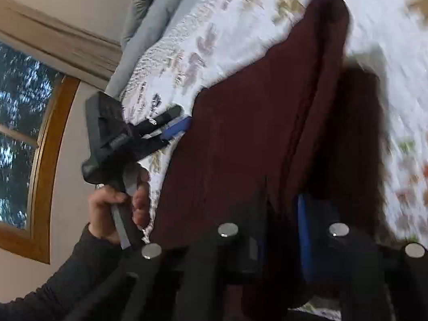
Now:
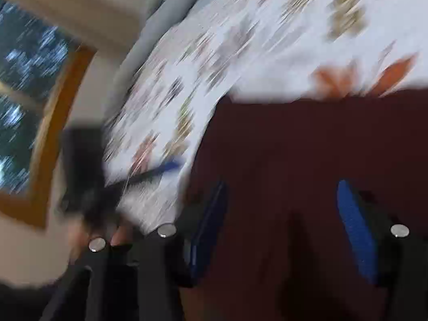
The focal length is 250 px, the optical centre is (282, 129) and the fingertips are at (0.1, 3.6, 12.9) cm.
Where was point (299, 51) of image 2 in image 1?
[254, 40]
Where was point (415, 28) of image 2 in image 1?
out of view
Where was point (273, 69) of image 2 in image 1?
[235, 61]
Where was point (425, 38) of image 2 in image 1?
out of view
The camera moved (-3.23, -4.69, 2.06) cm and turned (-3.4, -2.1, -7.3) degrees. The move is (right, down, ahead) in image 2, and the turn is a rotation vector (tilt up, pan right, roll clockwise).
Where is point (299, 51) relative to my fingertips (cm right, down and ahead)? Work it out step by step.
In image 1: (254, 40)
Lens distortion: too large to triangulate
Depth ≈ 30.0 cm
Right of the camera ≈ 2.0 cm
Down from the camera ≈ -9.7 cm
Offset = (right, down, depth) − fingertips = (2.0, -9.7, 30.0) − (0.1, 3.6, 12.9) = (1.9, -13.3, 17.1) cm
Is that point where the fingertips would close? no
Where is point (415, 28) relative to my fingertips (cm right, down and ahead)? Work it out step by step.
In image 1: out of view, so can't triangulate
Depth ≈ 18.8 cm
Right of the camera ≈ 11.9 cm
Down from the camera ≈ -9.1 cm
Offset = (right, down, depth) − fingertips = (11.9, -9.1, 18.8) − (0.1, 3.6, 12.9) = (11.8, -12.7, 5.9) cm
Is that point where the fingertips would close? no
